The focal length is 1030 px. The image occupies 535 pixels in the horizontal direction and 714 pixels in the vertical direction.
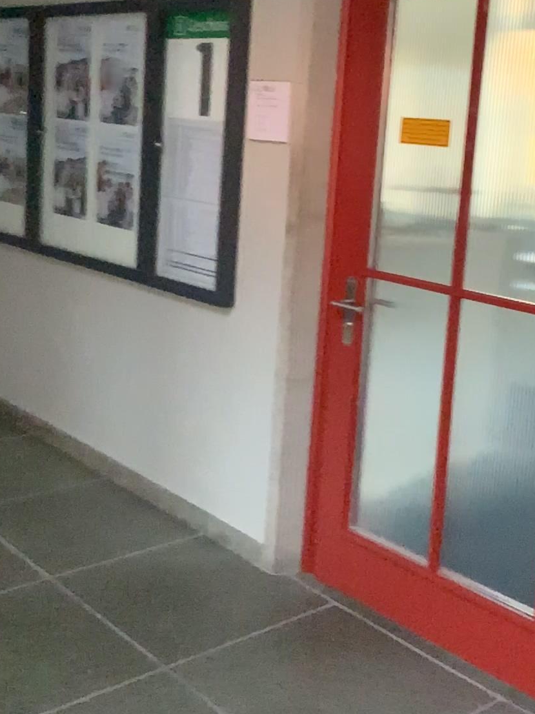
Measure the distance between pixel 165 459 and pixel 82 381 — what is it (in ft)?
2.10

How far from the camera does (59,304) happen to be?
4.68m

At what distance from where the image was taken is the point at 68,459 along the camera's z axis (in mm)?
4628

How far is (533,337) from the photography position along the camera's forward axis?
125 inches

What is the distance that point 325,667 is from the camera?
3.11 metres

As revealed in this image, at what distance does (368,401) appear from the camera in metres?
3.59

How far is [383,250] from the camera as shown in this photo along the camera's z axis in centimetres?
414

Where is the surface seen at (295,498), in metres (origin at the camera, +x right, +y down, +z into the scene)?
(0.10, 0.48, 3.63)

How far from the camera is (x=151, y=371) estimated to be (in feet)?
13.8

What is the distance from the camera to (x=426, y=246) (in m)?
4.07

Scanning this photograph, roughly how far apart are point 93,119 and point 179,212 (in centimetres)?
72

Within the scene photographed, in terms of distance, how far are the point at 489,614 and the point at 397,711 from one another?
396mm

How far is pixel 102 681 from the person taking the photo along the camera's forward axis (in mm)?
2963

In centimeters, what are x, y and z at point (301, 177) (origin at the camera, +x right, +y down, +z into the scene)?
(11, -59, 338)

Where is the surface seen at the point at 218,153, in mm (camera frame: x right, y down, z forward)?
(-177, -731, 3674)
